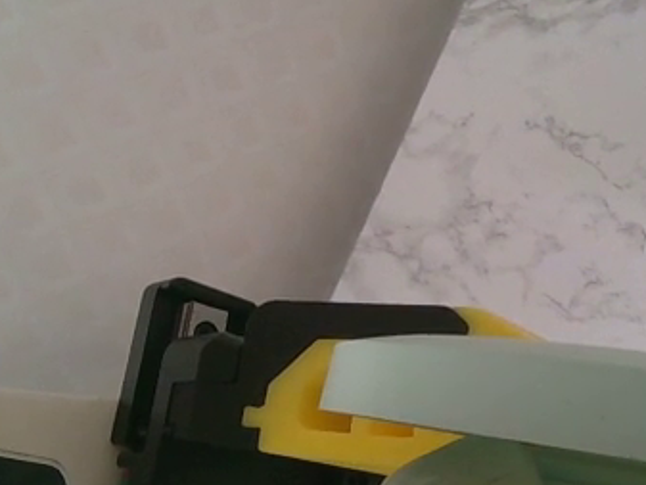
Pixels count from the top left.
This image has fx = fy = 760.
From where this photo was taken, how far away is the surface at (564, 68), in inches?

approx. 22.5 in

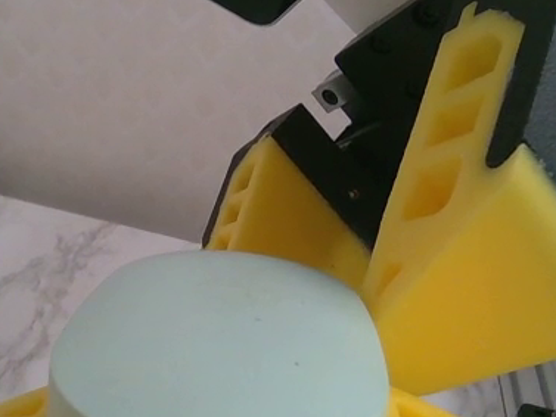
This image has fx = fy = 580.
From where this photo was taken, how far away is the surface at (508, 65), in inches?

approx. 3.6 in

